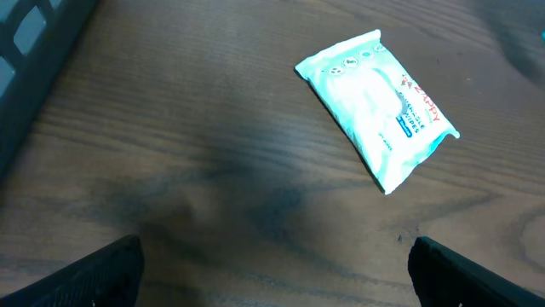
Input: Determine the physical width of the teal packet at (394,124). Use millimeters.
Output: About 64 mm.
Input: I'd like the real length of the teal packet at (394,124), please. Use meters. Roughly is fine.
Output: About 0.12 m.
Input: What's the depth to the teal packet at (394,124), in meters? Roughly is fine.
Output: About 0.20 m.
